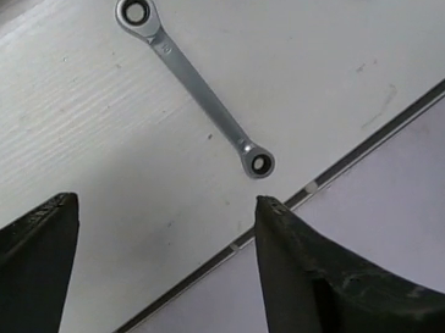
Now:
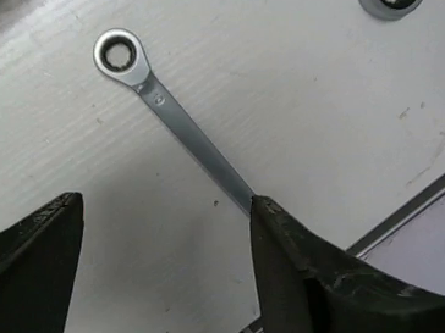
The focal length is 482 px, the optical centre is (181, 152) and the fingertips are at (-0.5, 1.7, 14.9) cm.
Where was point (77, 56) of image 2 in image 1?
[102, 12]
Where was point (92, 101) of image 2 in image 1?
[113, 49]
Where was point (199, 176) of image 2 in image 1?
[198, 113]
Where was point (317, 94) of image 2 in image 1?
[296, 50]
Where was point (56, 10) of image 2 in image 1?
out of view
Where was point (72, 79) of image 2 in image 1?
[98, 31]
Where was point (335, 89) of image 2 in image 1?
[313, 47]
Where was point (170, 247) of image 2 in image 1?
[172, 172]
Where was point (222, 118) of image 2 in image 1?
[217, 66]
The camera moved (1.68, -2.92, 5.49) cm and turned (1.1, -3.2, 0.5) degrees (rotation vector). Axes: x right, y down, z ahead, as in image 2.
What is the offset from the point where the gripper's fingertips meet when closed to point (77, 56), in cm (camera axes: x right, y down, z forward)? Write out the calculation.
In image 1: (102, 12)
Lens distortion: small
Without the rotation = (102, 12) rotated by (-1.1, 3.2, -0.5) degrees = (129, 24)
Parallax in x = 129 - 77 = 52 px
Pixels from centre = 129 - 181 = -52 px
Depth = (focal length · move right - pixels from centre · move ahead) / parallax = (482 · 1.68 - (-52) · 5.49) / 52 = (809.76 - (-285.48)) / 52 = 1095.24 / 52 = 21.1 cm
Right of the camera = (x - centre x) · depth / focal length = (77 - 181) · 21.1 / 482 = -4.6 cm
Down from the camera = (y - centre y) · depth / focal length = (56 - 152) · 21.1 / 482 = -4.2 cm
Offset = (right, down, depth) - fingertips = (-4.6, -4.2, 21.1) - (-0.5, 1.7, 14.9) = (-4.1, -5.9, 6.2) cm
Is that point where the fingertips would close? no
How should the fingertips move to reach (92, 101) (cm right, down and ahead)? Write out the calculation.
In image 1: (113, 49)
Lens distortion: small
Without the rotation = (113, 49) rotated by (-1.1, 3.2, -0.5) degrees = (140, 60)
Parallax in x = 140 - 92 = 48 px
Pixels from centre = 140 - 181 = -41 px
Depth = (focal length · move right - pixels from centre · move ahead) / parallax = (482 · 1.68 - (-41) · 5.49) / 48 = (809.76 - (-225.09)) / 48 = 1034.85 / 48 = 21.6 cm
Right of the camera = (x - centre x) · depth / focal length = (92 - 181) · 21.6 / 482 = -4.0 cm
Down from the camera = (y - centre y) · depth / focal length = (101 - 152) · 21.6 / 482 = -2.3 cm
Offset = (right, down, depth) - fingertips = (-4.0, -2.3, 21.6) - (-0.5, 1.7, 14.9) = (-3.5, -4.0, 6.7) cm
Is that point where the fingertips would close? no
